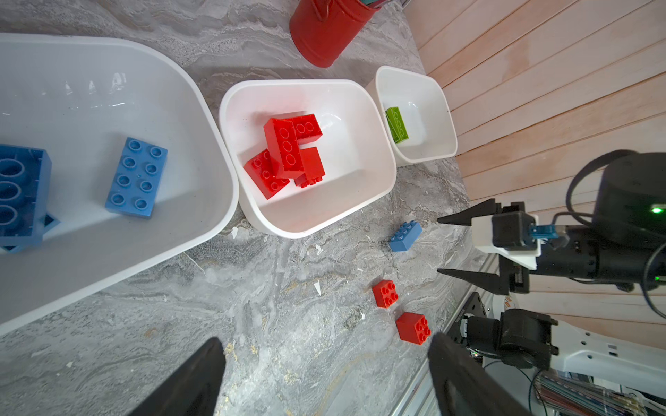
The distance from the camera to the small square red plastic brick near 412,322 is thirty-seven centimetres.
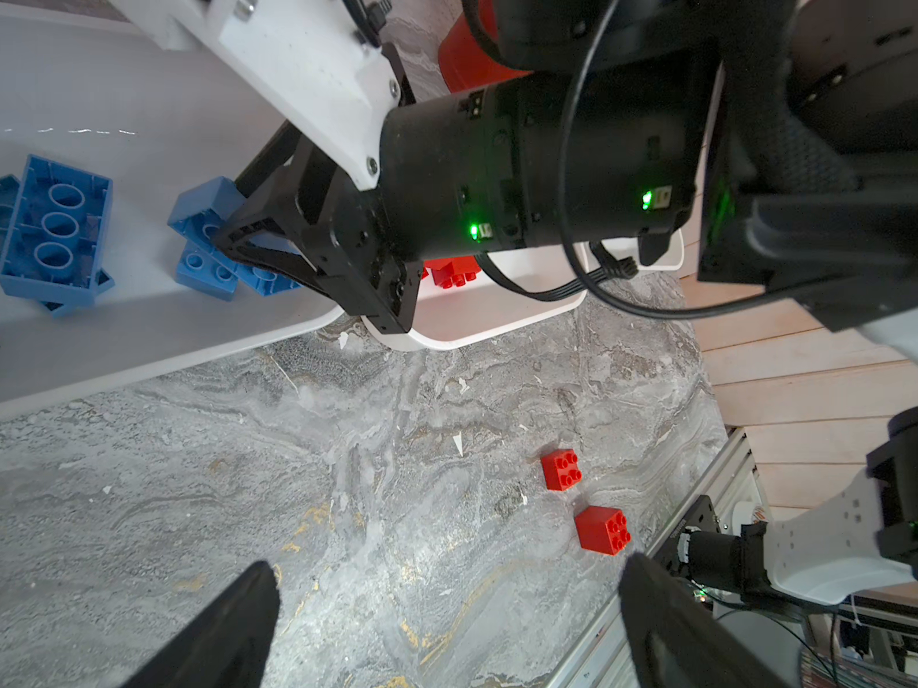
The distance from the camera to the red lego near 457,269 is thirty-three centimetres.
